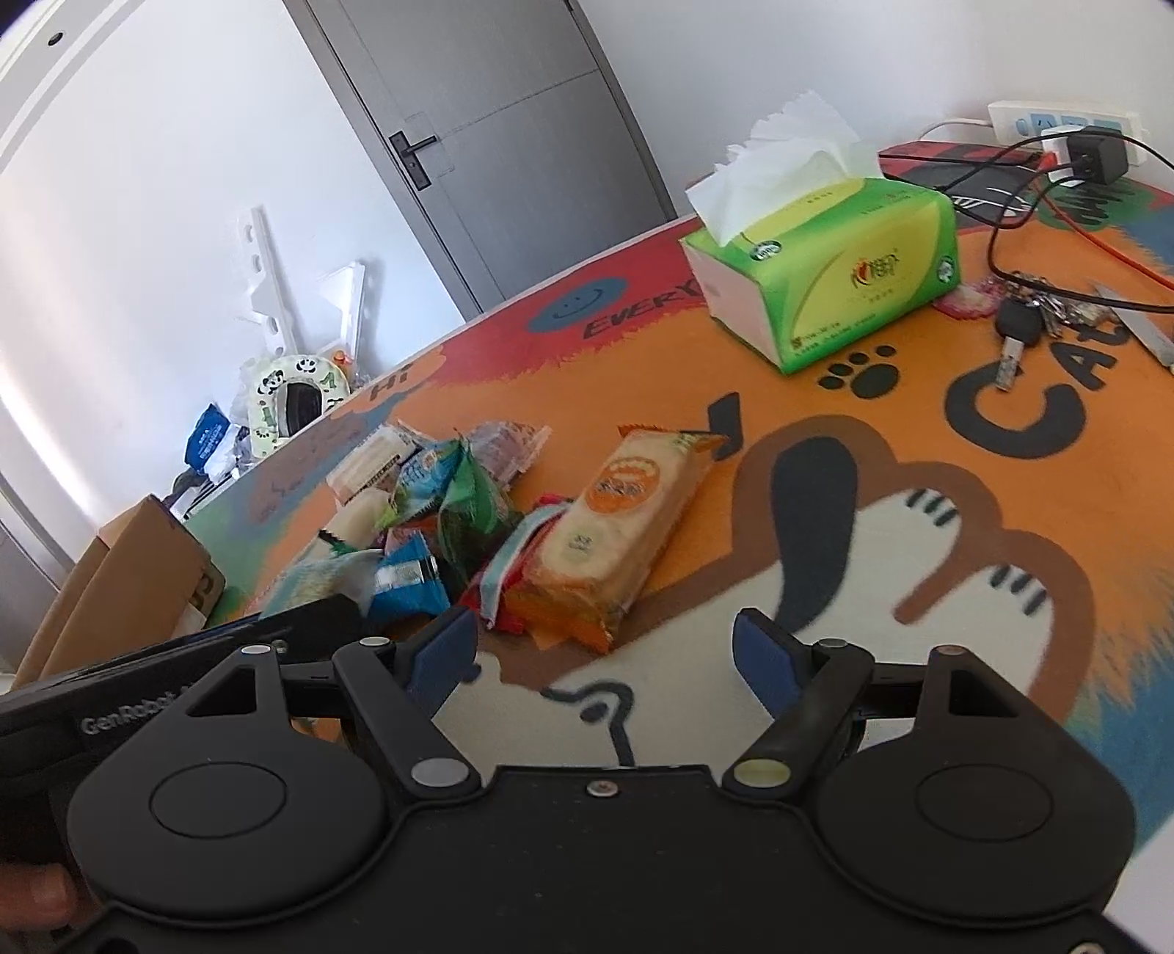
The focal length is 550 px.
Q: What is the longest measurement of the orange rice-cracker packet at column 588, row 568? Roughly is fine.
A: around 0.09 m
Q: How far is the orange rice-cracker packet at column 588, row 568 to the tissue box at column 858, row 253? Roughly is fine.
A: My estimate is 0.19 m.
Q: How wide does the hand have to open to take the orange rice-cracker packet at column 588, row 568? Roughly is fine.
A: 0.04 m wide.
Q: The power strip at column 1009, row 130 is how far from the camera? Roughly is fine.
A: Around 0.36 m.
